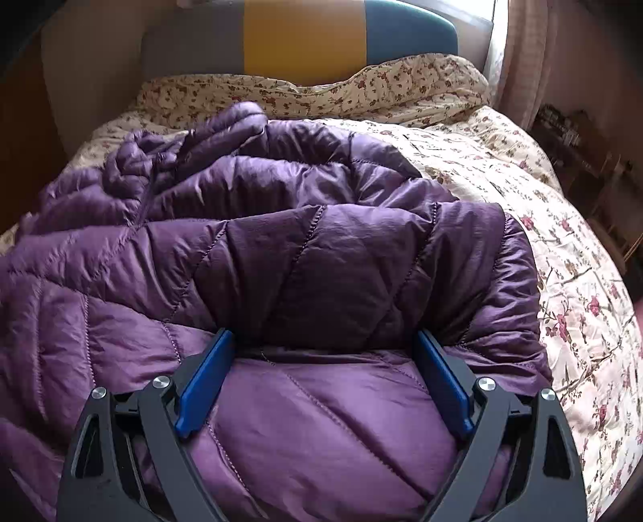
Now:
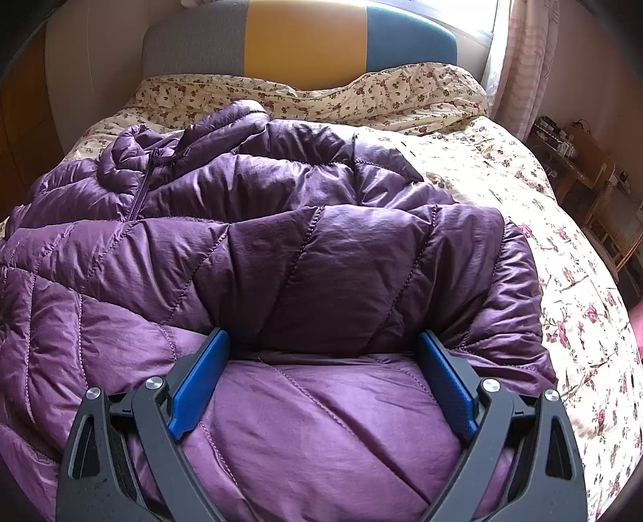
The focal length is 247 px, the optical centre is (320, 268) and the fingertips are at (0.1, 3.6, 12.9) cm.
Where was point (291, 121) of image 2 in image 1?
[289, 121]
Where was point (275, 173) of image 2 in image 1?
[273, 173]
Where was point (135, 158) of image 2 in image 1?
[139, 165]
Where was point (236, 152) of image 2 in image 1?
[235, 154]
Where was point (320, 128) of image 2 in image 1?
[317, 128]
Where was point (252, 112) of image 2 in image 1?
[250, 114]
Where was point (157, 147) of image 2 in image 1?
[160, 152]
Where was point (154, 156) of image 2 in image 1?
[157, 162]
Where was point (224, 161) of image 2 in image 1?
[224, 163]
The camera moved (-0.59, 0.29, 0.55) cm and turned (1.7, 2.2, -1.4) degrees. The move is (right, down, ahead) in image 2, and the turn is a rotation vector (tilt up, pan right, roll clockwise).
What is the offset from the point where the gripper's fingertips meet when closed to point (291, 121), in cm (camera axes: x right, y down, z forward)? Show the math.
Match in image 1: (289, 121)
Lens distortion: too large to triangulate
Depth ≈ 16.4 cm
Right of the camera ≈ -2.3 cm
Down from the camera ≈ -11.2 cm
From the fingertips = (right, down, depth) − fingertips = (-2.3, -11.2, 16.4) − (0.1, 3.6, 12.9) = (-2.4, -14.8, 3.5) cm
Is that point where the fingertips would close? no
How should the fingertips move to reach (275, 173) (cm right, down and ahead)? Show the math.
Match in image 1: (273, 173)
Lens distortion: small
Corrected for the turn = (273, 173) rotated by (-1.7, -2.2, 1.4) degrees = (266, 179)
Disparity in x = 266 − 275 = -9 px, too small to triangulate
Depth ≈ 13.7 cm
Right of the camera ≈ -2.7 cm
Down from the camera ≈ -5.6 cm
From the fingertips = (right, down, depth) − fingertips = (-2.7, -5.6, 13.7) − (0.1, 3.6, 12.9) = (-2.8, -9.2, 0.8) cm
Is that point where the fingertips would close? no
